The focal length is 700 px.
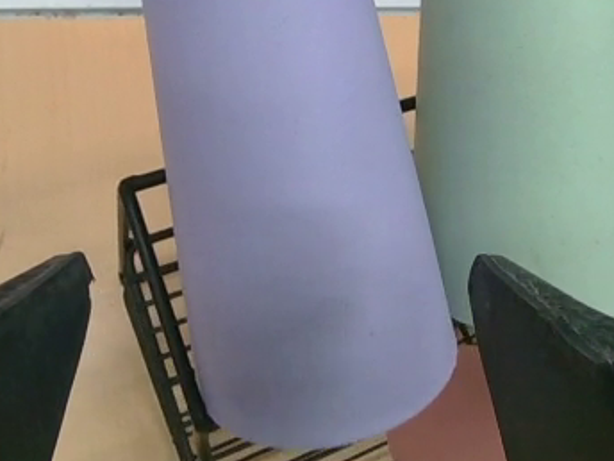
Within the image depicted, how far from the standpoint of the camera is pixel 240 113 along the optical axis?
17.1 centimetres

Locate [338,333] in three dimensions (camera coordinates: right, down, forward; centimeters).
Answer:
(0.8, 2.7, 18.9)

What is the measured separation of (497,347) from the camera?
0.132 m

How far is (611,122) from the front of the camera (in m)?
0.207

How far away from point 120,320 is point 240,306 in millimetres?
282

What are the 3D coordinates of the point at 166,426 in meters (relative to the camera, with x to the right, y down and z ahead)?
(-0.088, 0.122, 0.444)

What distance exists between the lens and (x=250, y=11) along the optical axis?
6.34 inches

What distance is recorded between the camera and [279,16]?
0.162 meters

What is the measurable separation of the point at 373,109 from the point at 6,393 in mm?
111

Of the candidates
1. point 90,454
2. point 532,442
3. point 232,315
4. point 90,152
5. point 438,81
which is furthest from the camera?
point 90,152

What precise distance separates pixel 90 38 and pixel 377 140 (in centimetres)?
36.0

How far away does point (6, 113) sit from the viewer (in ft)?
1.499

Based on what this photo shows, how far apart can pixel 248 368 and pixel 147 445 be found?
0.275 metres

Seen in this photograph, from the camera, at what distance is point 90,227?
45.7 cm

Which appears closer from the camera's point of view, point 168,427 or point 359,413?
point 359,413

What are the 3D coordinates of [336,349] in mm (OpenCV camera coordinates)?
(8, 32, 189)

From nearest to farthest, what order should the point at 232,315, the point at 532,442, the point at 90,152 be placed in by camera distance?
1. the point at 532,442
2. the point at 232,315
3. the point at 90,152

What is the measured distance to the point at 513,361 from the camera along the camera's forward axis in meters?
0.121

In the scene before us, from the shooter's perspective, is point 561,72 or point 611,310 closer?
point 561,72

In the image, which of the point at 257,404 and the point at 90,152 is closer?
the point at 257,404

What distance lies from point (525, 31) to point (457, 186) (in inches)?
2.09

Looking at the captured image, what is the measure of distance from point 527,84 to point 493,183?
0.105ft

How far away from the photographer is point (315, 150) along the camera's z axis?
17.5 centimetres
